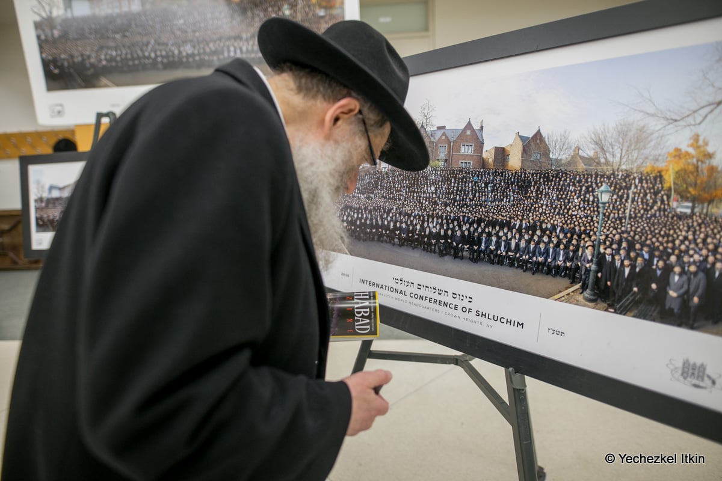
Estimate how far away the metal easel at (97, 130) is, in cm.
162.2
